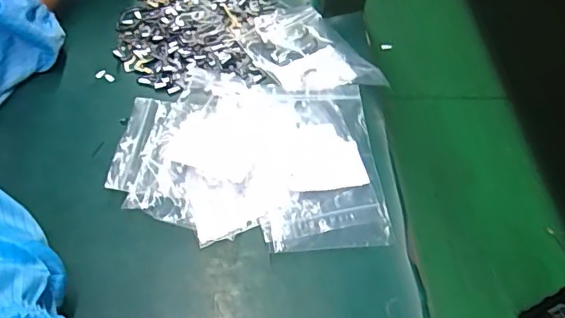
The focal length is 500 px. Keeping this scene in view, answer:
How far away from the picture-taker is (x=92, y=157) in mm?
418

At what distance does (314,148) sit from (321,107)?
0.04m

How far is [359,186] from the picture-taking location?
41.1 cm

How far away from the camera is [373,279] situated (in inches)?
14.59

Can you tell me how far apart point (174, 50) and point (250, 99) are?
0.330ft

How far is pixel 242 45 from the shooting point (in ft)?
1.63

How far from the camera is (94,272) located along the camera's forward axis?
0.37 m

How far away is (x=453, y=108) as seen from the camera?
498 mm

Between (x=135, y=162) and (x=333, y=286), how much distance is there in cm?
18.4

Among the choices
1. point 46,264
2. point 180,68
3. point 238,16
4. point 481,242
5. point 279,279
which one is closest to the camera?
point 46,264

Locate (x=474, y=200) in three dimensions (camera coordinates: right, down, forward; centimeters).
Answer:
(16.8, 3.6, 44.0)

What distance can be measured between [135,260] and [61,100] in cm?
18.6

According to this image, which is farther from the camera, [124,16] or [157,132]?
[124,16]

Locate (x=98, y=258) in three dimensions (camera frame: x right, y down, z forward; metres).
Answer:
(-0.135, 0.073, 0.371)

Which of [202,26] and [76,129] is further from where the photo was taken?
[202,26]

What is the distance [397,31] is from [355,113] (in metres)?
0.13

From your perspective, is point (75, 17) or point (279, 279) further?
point (75, 17)

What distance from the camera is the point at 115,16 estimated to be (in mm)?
520

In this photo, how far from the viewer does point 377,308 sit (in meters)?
0.36

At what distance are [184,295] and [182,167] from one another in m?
0.10

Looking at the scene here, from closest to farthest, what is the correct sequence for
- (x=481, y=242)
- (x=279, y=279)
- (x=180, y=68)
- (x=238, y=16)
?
(x=279, y=279)
(x=481, y=242)
(x=180, y=68)
(x=238, y=16)

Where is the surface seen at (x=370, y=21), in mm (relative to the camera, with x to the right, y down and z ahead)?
(90, -141, 516)

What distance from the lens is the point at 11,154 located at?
1.382ft
